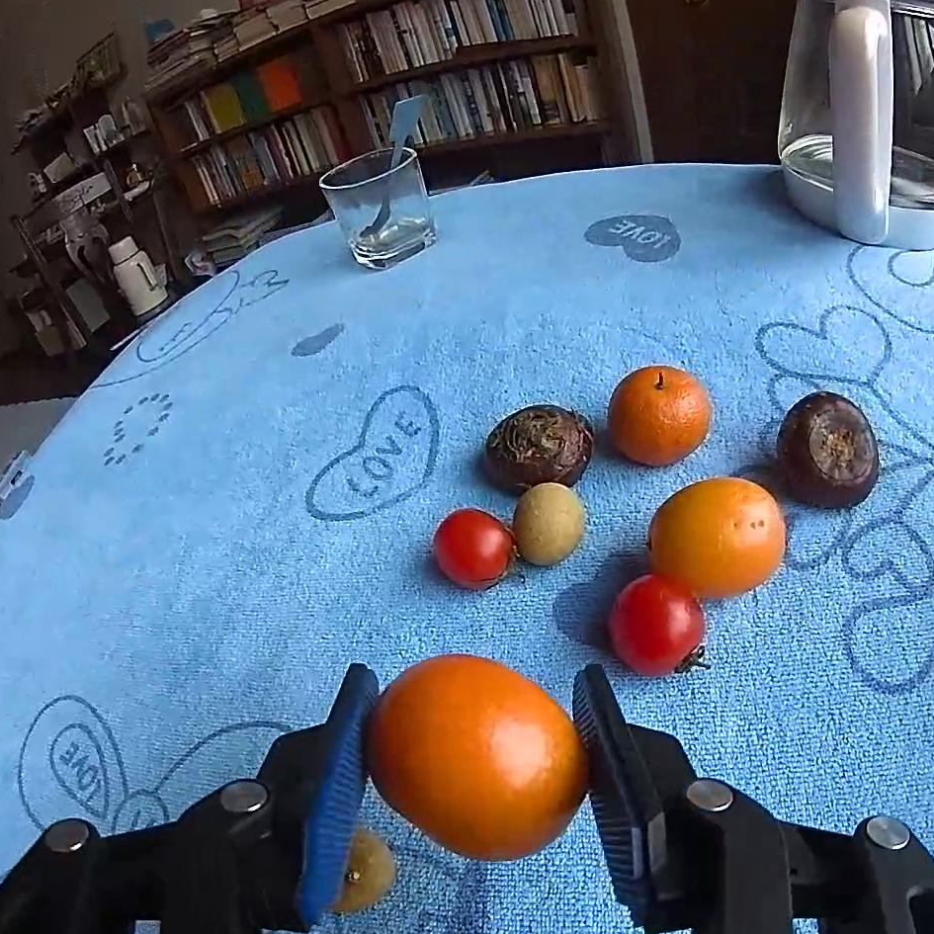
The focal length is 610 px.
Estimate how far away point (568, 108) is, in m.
1.375
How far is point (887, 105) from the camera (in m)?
0.228
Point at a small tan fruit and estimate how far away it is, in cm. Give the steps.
Pixel: (551, 518)
Edge pixels: (549, 482), (549, 564)
Span in pixels = 564 - 482 = 82 px
Real span ≈ 2.8 cm
Depth = focal length * real span / span in pixels = 610 * 2.8 / 82 = 20.8 cm
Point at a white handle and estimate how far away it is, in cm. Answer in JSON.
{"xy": [859, 210], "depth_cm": 26.7}
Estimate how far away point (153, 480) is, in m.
0.301
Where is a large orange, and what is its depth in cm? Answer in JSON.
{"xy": [474, 754], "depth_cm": 9.4}
